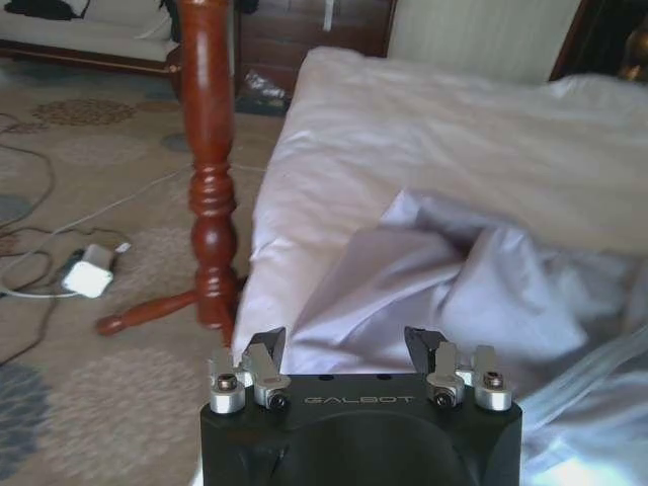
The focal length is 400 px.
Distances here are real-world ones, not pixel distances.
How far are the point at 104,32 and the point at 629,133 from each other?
3.232 metres

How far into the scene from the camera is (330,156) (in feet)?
2.184

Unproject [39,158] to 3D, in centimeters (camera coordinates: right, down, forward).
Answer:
(-139.9, -43.8, 193.3)

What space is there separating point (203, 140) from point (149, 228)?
2.950 feet

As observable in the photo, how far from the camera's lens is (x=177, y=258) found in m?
1.398

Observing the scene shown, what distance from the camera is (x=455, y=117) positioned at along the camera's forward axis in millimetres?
996

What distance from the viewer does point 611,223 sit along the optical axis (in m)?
0.621

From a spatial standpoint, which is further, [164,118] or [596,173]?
[164,118]

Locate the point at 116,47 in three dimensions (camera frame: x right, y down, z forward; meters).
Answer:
(-1.460, -1.403, 2.760)

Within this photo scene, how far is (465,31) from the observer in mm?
3423

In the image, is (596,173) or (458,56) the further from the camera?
(458,56)

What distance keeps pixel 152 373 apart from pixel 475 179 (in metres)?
0.874

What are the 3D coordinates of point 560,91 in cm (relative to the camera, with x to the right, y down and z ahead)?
(104.8, -69.9, 176.9)

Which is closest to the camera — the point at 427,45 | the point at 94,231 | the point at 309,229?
the point at 309,229

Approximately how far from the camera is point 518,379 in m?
0.304

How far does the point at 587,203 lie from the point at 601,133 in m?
0.560

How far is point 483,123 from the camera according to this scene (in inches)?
39.35

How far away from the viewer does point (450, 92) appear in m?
1.334

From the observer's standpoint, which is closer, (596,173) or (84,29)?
(596,173)

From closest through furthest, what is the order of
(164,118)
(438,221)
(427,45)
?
1. (438,221)
2. (164,118)
3. (427,45)

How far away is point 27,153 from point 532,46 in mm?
3852

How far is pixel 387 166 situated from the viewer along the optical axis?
2.206 ft

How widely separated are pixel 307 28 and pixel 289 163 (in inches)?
108.41
